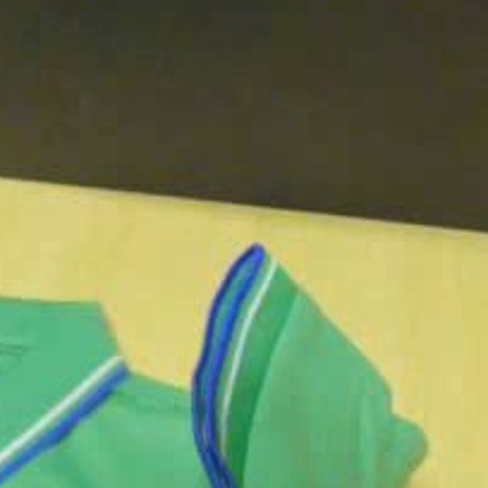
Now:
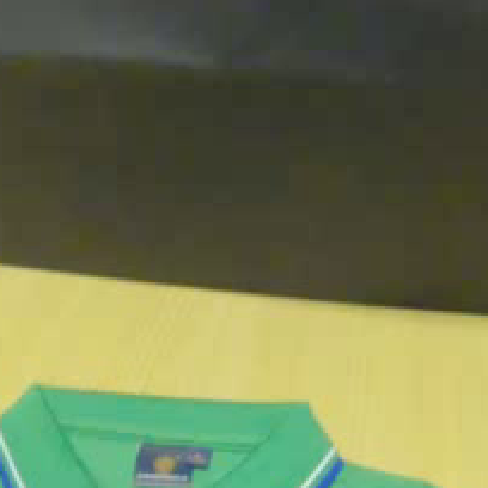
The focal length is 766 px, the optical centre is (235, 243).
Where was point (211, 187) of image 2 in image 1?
[16, 70]
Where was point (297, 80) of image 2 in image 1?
out of view
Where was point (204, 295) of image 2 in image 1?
[30, 191]
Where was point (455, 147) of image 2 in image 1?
[268, 13]
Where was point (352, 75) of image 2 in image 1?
out of view
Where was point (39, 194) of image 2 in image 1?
out of view
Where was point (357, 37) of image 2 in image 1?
out of view
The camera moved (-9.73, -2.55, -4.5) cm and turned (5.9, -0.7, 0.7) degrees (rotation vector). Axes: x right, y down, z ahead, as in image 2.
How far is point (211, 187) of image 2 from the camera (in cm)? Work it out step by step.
In image 1: (16, 70)
Lens distortion: too large to triangulate
Estimated depth ~ 43.5 cm
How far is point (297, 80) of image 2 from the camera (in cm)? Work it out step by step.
In image 1: out of view, so can't triangulate
Estimated depth ~ 37.4 cm
